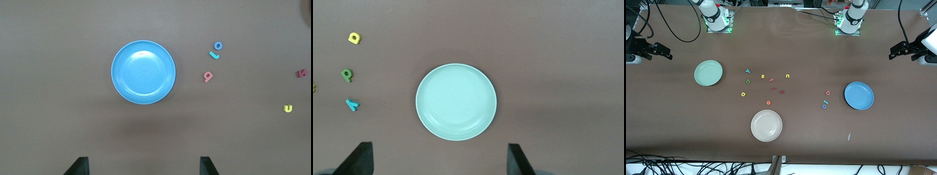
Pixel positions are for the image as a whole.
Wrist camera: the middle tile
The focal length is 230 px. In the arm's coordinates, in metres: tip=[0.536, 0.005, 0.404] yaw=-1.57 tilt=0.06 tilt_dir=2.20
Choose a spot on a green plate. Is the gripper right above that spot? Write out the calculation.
Green plate: at (456, 101)
Spot straight below the gripper: (459, 65)
Error right in the image ≈ -0.011 m
Error up in the image ≈ -0.097 m
Image right, in the arm's axes = (cos(yaw), sin(yaw)) = (cos(-1.57), sin(-1.57)) = (0.001, -1.000)
Image up, in the arm's axes = (-sin(yaw), cos(yaw)) = (1.000, 0.001)
Move = error right · image right + error up · image up = -0.011 · (0.001, -1.000) + (-0.097) · (1.000, 0.001) = (-0.097, 0.011) m
Target = tip + move = (0.536, 0.005) + (-0.097, 0.011) = (0.439, 0.016) m
Distance to move = √((-0.097)² + 0.011²) = 0.098 m
Lined up (within 0.02 m)? 0.098 ≥ 0.02, so no
